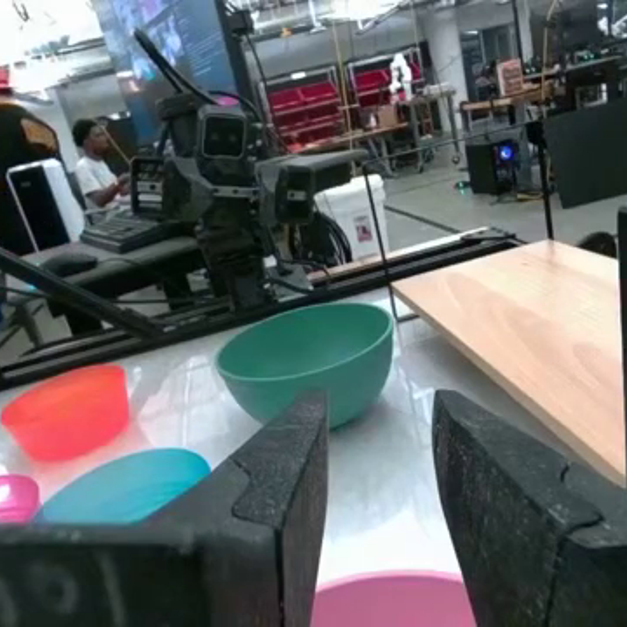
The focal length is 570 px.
1. Are the jaws nearer the pale pink plastic bowl located at [382, 600] or the dark green plastic bowl located at [319, 347]? Use a full sentence.
Measured against the pale pink plastic bowl located at [382, 600] and the dark green plastic bowl located at [319, 347], the gripper tips sit closer to the pale pink plastic bowl.
